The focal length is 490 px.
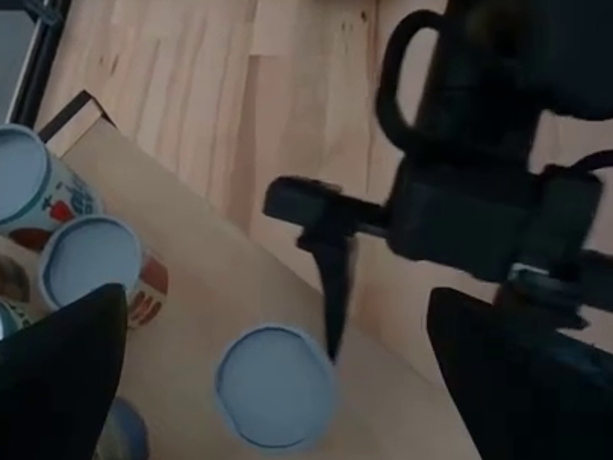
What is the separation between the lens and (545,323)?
0.245 metres

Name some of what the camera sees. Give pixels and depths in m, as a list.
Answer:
- shelf [196, 268]: 0.327 m

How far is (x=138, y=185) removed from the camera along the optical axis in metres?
0.348

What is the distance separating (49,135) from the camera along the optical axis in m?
0.320

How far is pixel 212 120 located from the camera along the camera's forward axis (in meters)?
0.531

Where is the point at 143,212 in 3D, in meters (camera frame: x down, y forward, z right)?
(-0.013, 0.340, -0.118)

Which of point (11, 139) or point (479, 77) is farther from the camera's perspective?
point (11, 139)

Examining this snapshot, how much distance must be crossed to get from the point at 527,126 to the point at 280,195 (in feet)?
0.381

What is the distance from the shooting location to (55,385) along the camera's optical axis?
68 millimetres

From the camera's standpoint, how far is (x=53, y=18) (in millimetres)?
568

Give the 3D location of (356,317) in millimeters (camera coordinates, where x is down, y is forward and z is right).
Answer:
(80, 460, 44)

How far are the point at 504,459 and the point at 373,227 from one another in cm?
17.7

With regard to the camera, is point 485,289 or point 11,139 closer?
point 11,139

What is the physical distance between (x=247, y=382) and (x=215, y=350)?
7.0 cm

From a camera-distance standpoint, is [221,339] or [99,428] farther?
[221,339]

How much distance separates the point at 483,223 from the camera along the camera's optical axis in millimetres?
191

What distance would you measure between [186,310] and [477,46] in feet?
0.734

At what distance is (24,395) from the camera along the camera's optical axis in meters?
0.059
